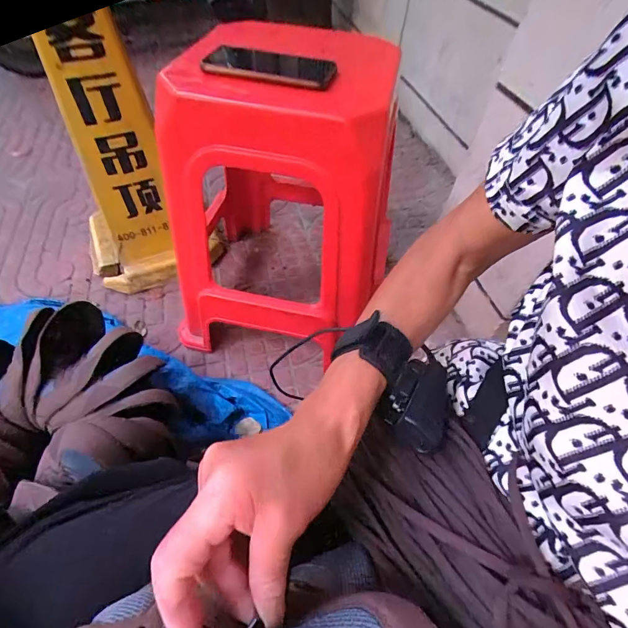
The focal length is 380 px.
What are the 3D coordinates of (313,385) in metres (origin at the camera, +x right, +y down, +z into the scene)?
(-0.002, 0.146, 0.768)

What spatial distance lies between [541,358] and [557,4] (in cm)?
68.9

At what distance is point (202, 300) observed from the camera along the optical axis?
66.5 centimetres

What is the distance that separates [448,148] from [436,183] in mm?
119

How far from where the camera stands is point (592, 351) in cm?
17.0

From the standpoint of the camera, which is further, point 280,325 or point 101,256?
point 101,256

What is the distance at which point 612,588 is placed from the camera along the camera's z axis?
0.582ft

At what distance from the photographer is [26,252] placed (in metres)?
0.895

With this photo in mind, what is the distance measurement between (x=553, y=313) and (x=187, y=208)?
51.2cm

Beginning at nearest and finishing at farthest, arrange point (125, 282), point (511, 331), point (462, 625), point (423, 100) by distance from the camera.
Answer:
point (462, 625) < point (511, 331) < point (125, 282) < point (423, 100)

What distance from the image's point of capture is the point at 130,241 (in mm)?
829

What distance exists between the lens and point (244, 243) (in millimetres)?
954

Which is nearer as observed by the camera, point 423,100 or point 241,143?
point 241,143

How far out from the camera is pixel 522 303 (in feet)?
0.899

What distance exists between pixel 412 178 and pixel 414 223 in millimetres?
225

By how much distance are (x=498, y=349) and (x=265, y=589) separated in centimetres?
26.7

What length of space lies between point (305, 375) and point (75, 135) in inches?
23.89

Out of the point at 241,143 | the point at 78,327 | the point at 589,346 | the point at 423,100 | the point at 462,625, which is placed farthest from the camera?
the point at 423,100

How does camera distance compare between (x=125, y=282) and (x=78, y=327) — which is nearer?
(x=78, y=327)

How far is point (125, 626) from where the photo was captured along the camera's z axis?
6.87 inches

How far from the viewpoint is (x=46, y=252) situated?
91.5 cm

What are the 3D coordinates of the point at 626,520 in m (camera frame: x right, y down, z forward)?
(0.131, 0.087, 0.159)

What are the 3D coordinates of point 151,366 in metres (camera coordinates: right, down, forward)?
(-0.242, 0.078, 0.561)
